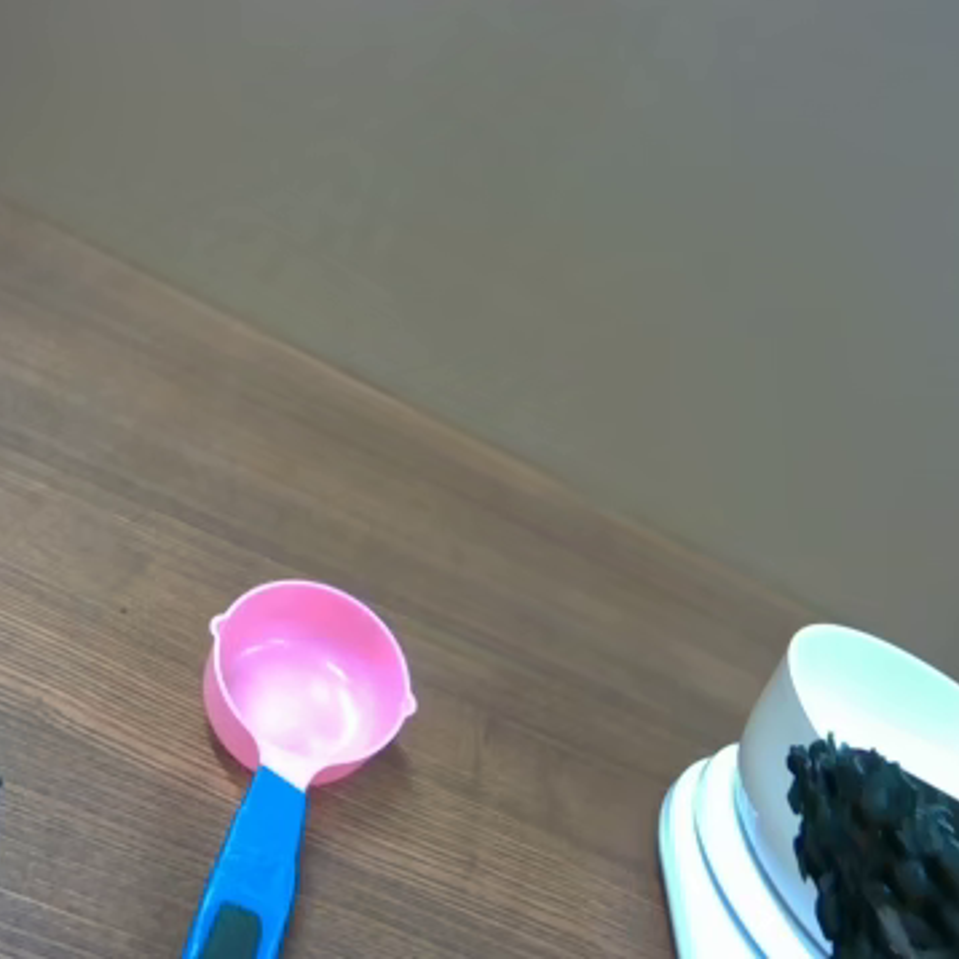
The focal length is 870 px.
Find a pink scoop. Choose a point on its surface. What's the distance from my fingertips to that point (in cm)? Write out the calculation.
Where the fingertips would meet: at (406, 786), depth ≈ 9.5 cm
Pink scoop: at (309, 687), depth ≈ 33.4 cm
Ahead = object depth − fingertip depth = 33.4 − 9.5 = 23.9 cm
Right of the fingertips ≈ -4.0 cm
Down from the fingertips ≈ 4.6 cm
Straight-line distance = √(ahead² + right² + down²) = √(23.9² + (-4.0)² + 4.6²) = 24.7 cm
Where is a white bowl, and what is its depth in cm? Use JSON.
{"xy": [855, 692], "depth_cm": 38.7}
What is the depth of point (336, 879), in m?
0.28
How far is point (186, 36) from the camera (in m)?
0.54
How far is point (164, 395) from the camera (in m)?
0.48
